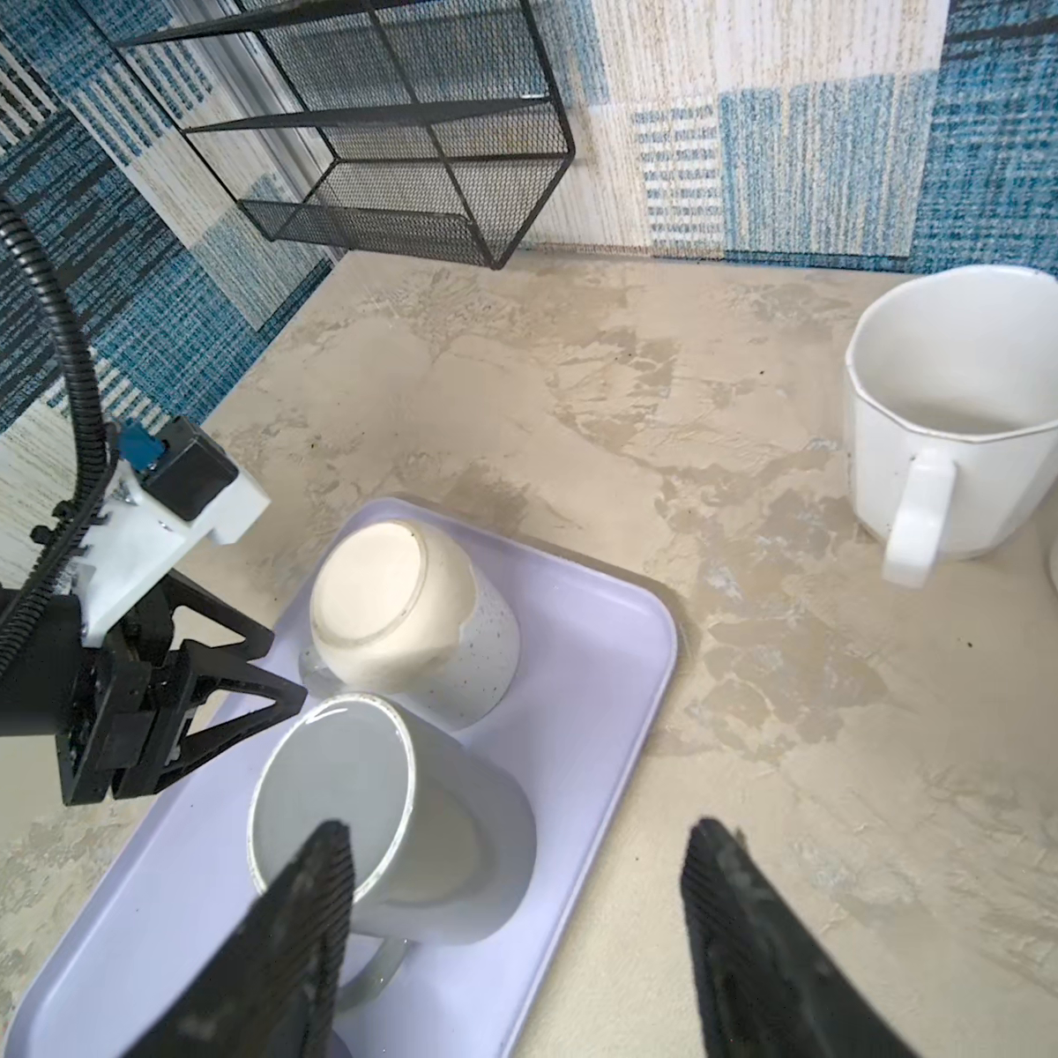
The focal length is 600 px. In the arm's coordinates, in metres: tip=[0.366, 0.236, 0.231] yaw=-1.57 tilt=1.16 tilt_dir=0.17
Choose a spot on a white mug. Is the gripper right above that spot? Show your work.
White mug: at (983, 350)
Spot straight below the gripper: (694, 958)
Error right in the picture ≈ 0.171 m
Error up in the picture ≈ 0.195 m
Picture right, in the arm's axes = (cos(yaw), sin(yaw)) = (cos(-1.57), sin(-1.57)) = (0.001, -1.000)
Picture up, in the arm's axes = (-sin(yaw), cos(yaw)) = (1.000, 0.001)
Move = error right * picture right + error up * picture up = 0.171 * (0.001, -1.000) + 0.195 * (1.000, 0.001) = (0.195, -0.171) m
Target = tip + move = (0.366, 0.236) + (0.195, -0.171) = (0.561, 0.065) m
Distance to move = sqrt(0.195^2 + (-0.171)^2) = 0.259 m
Lined up (within 0.02 m)? 0.259 >= 0.02, so no
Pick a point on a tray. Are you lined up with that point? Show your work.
Tray: at (566, 729)
Spot straight below the gripper: (694, 958)
Error right in the picture ≈ -0.049 m
Error up in the picture ≈ 0.096 m
Picture right, in the arm's axes = (cos(yaw), sin(yaw)) = (cos(-1.57), sin(-1.57)) = (0.001, -1.000)
Picture up, in the arm's axes = (-sin(yaw), cos(yaw)) = (1.000, 0.001)
Move = error right * picture right + error up * picture up = -0.049 * (0.001, -1.000) + 0.096 * (1.000, 0.001) = (0.096, 0.049) m
Target = tip + move = (0.366, 0.236) + (0.096, 0.049) = (0.462, 0.285) m
Distance to move = sqrt(0.096^2 + 0.049^2) = 0.108 m
Lined up (within 0.02 m)? 0.108 >= 0.02, so no
